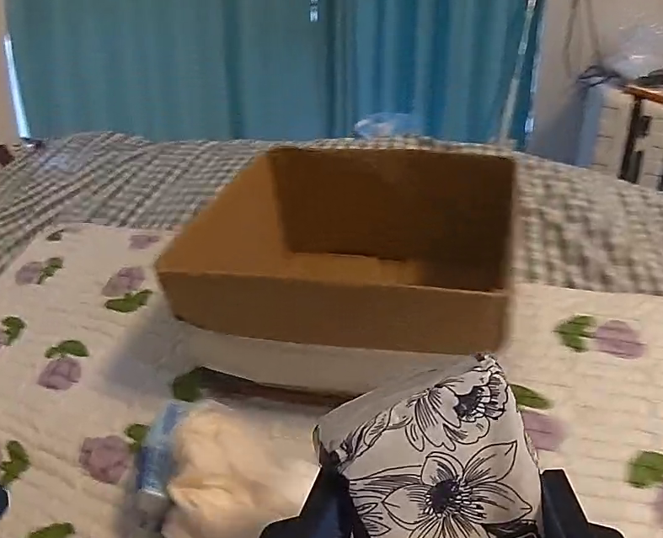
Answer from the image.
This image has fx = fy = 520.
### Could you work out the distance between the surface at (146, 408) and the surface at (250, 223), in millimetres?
About 172 mm.

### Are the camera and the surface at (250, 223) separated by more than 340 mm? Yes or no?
Yes.

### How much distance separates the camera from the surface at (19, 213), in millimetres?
About 674 mm.

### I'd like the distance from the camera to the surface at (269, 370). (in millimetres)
About 336 mm.

